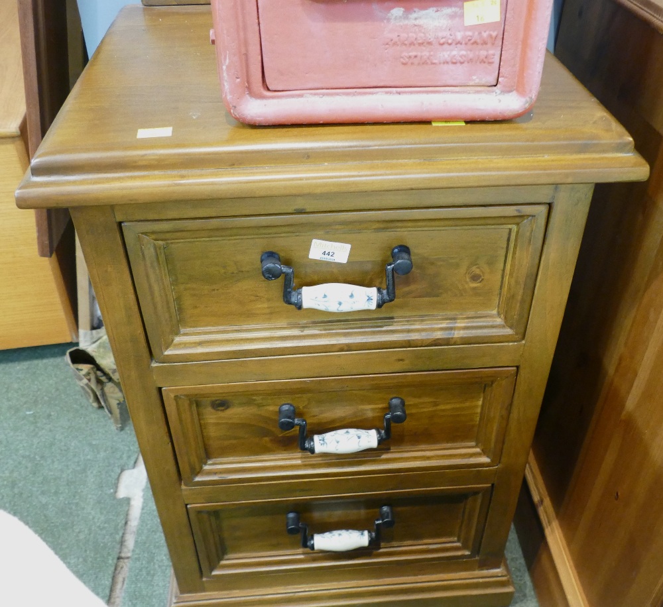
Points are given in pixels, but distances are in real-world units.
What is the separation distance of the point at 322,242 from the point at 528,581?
80 cm

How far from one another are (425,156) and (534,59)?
13cm

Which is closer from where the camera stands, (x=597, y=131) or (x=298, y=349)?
(x=597, y=131)

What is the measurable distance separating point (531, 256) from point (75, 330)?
3.75 feet

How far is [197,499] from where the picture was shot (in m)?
0.81

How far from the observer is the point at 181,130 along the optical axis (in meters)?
0.57

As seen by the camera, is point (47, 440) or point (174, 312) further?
point (47, 440)

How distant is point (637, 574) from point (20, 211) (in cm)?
123

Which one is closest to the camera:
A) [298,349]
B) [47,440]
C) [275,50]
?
[275,50]

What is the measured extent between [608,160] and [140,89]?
0.47m

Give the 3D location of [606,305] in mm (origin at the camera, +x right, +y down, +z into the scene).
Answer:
(374, 3, 817)

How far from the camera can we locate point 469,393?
2.48 ft

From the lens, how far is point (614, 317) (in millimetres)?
798

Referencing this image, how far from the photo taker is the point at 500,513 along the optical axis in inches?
34.5

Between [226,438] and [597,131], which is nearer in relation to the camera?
[597,131]

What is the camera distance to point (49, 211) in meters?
0.98

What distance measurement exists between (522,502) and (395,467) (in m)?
0.44

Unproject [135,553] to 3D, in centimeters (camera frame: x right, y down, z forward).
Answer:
(-35, 45, 108)

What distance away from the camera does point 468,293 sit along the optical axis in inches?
25.6

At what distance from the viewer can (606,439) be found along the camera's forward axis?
827 mm

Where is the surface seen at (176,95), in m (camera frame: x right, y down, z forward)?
(-0.16, -0.22, 0.63)

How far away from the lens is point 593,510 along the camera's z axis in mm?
873

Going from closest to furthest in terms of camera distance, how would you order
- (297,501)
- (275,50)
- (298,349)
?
(275,50) < (298,349) < (297,501)
